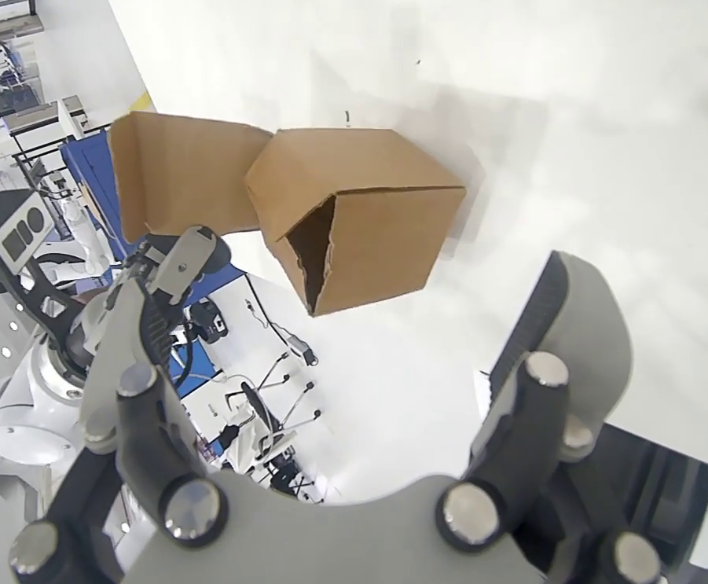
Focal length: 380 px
In this image, the depth of the carton near 354,212 is roughly 7 inches.
From the viewpoint, the spot at pixel 111,207 is farther than the spot at pixel 468,335 by approximately 31 inches.
Looking through the camera, the spot at pixel 339,68 is about 10 inches away.
Going straight from the carton near 354,212 to the spot at pixel 46,231 covers 9 inches.
The z-distance from the camera to the spot at pixel 46,231 is 10 inches.
The spot at pixel 669,445 has a depth from the camera of 9 inches.
From where the picture was taken, the spot at pixel 667,478 is about 26 inches away.
